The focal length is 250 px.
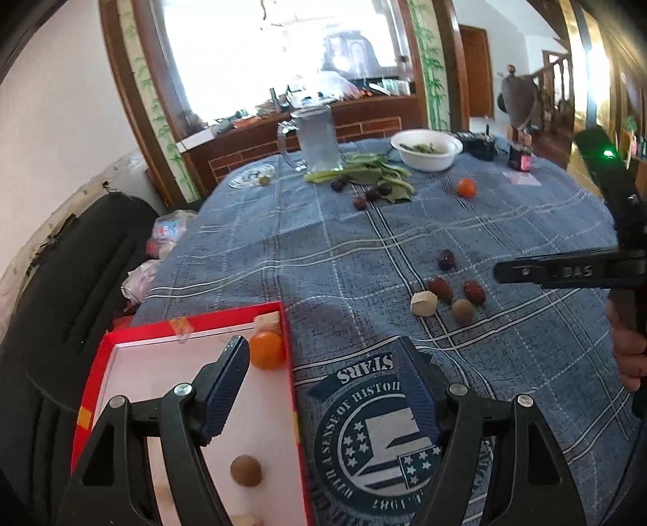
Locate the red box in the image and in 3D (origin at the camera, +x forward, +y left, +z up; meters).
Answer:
(194, 324), at (0.229, 0.134, -0.062)

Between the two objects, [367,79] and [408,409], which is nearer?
[408,409]

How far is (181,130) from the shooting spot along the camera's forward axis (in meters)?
1.004

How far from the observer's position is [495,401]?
2.46 inches

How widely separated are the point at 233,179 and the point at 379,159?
36.4cm

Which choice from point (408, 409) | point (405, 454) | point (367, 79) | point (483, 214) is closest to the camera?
point (405, 454)

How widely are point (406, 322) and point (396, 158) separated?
0.406 metres

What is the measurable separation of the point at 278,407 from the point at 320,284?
135 millimetres

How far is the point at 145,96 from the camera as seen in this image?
0.871 metres

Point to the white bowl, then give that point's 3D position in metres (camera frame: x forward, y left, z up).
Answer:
(427, 150), at (0.416, -0.199, 0.219)

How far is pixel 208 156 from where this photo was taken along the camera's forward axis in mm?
1052

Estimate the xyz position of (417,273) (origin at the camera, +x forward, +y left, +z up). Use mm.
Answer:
(253, -100, -11)

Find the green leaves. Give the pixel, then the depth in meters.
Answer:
(364,174), 0.429 meters

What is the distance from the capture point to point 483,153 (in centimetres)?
43.6

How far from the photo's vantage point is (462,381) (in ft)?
0.479

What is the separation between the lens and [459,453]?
1.66 inches

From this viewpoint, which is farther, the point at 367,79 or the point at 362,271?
the point at 367,79

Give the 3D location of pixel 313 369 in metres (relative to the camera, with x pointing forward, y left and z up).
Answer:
(0.196, 0.008, -0.089)

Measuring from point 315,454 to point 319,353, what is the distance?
0.293 feet

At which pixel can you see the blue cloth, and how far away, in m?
[364,251], 0.294 m

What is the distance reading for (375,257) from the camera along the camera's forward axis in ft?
0.928
